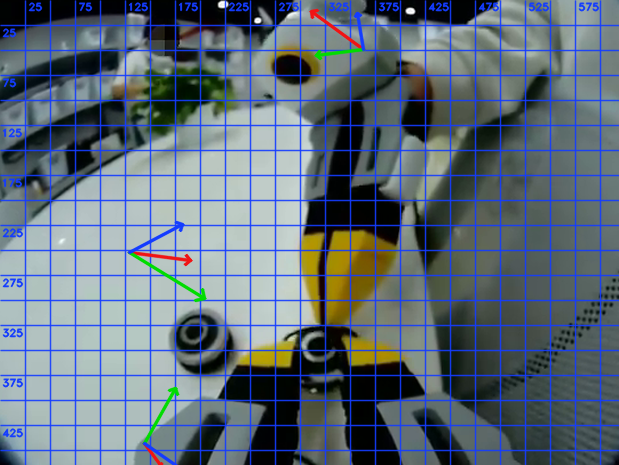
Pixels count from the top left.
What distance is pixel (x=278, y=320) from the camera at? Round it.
6 inches
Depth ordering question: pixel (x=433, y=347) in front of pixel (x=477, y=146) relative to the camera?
yes
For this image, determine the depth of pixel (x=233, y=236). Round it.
10 inches
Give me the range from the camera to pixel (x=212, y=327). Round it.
5 inches
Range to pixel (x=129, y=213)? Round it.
13 inches
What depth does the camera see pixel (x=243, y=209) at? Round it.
12 inches
